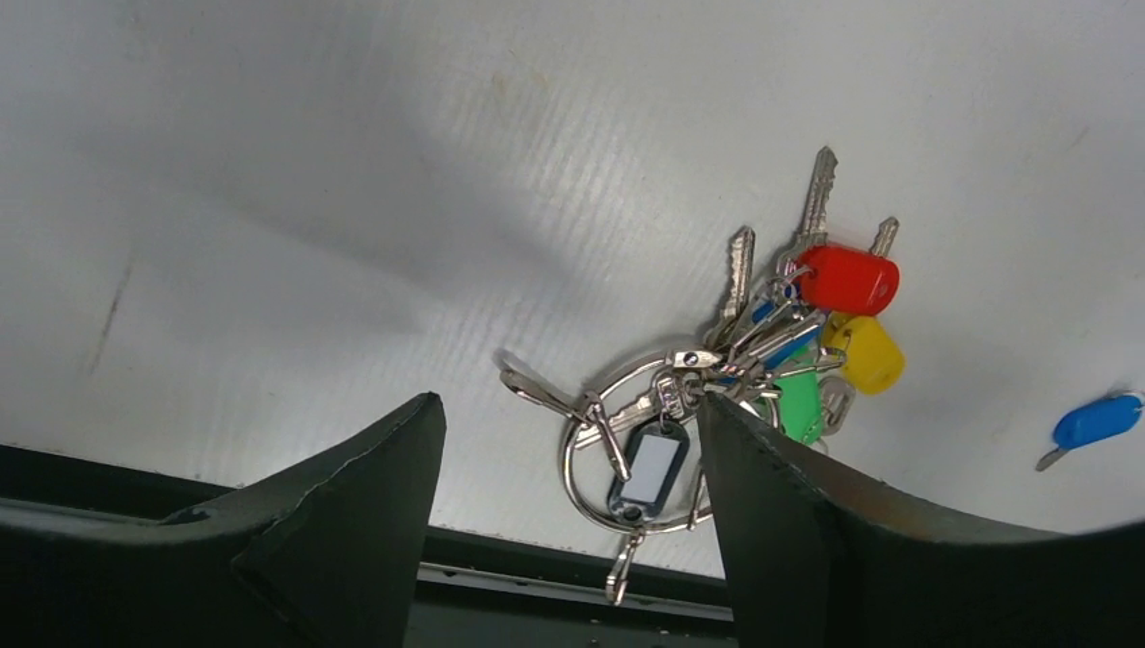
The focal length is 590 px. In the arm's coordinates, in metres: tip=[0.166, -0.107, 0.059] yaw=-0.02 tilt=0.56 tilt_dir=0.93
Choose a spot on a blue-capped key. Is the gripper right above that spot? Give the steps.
Blue-capped key: at (1103, 419)
Spot straight below the gripper: (532, 339)
Offset right in the image ≈ 0.296 m
Offset up in the image ≈ -0.087 m
Image right, in the arm's axes = (cos(yaw), sin(yaw)) = (cos(-0.02), sin(-0.02)) = (1.000, -0.020)
Image up, in the arm's axes = (-sin(yaw), cos(yaw)) = (0.020, 1.000)
Move = offset right × image right + offset up × image up = 0.296 × (1.000, -0.020) + (-0.087) × (0.020, 1.000) = (0.294, -0.093) m
Goal = tip + move = (0.166, -0.107) + (0.294, -0.093) = (0.460, -0.200) m
Length of the move = √(0.294² + (-0.093)²) = 0.308 m
Lined up (within 0.02 m)? 0.308 ≥ 0.02, so no
